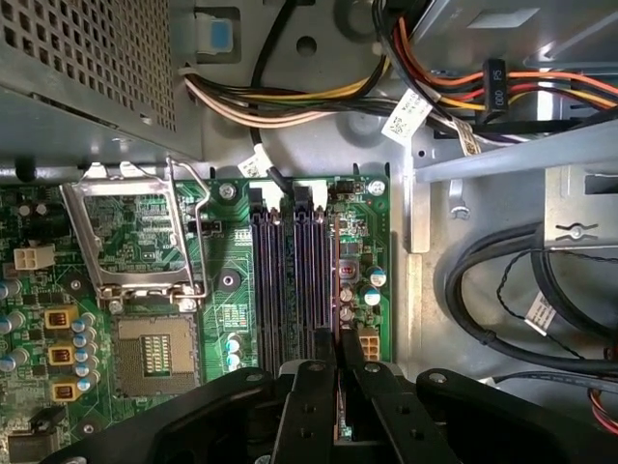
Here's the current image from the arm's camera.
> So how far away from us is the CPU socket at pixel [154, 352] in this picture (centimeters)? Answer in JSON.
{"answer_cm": 19.0}
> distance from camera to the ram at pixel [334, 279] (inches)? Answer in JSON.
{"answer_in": 7.2}
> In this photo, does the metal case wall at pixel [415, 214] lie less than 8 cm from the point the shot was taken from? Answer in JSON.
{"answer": false}
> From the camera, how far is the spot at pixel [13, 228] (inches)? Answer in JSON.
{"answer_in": 7.2}
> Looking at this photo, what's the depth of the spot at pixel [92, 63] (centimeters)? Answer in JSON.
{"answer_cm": 9.0}
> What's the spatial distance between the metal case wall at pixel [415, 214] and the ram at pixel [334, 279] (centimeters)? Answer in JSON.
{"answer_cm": 5.3}
